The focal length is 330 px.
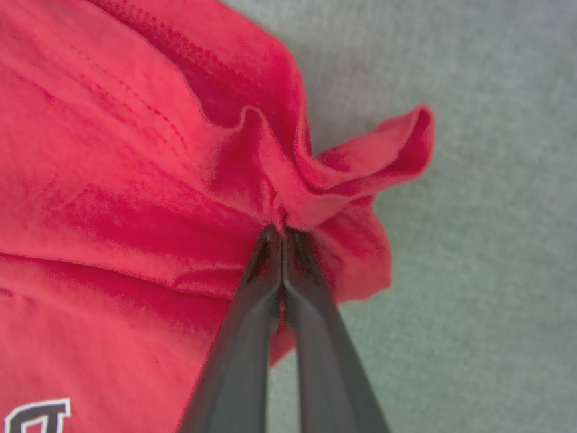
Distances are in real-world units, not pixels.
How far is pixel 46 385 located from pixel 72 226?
79mm

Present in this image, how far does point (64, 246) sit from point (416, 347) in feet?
0.40

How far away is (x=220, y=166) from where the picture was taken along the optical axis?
3.60 inches

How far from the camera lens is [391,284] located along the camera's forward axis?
0.10 meters

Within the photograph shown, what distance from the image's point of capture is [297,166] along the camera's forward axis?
0.09m

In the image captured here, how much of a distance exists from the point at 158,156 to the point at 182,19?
3.8 centimetres

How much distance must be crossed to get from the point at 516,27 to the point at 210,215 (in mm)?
98

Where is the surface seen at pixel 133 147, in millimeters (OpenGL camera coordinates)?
(-47, 21, -97)

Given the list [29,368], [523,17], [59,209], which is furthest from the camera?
[29,368]

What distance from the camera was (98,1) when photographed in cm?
8.6

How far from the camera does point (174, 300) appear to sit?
10.9 centimetres

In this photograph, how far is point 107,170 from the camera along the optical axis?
0.10 metres

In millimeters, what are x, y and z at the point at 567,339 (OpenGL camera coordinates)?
(93, -41, -108)

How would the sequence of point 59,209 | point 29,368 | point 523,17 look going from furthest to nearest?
point 29,368
point 59,209
point 523,17

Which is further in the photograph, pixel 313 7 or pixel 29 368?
pixel 29 368

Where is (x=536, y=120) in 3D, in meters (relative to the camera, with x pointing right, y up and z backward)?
(0.067, 0.026, -0.088)

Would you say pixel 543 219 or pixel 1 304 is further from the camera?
pixel 1 304

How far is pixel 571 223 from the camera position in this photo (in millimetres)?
96

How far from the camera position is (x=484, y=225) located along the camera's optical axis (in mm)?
97

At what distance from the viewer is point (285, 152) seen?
90 millimetres

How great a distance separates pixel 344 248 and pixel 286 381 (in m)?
0.06

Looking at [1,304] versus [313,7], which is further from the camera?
[1,304]

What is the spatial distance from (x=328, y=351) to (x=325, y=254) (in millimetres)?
37
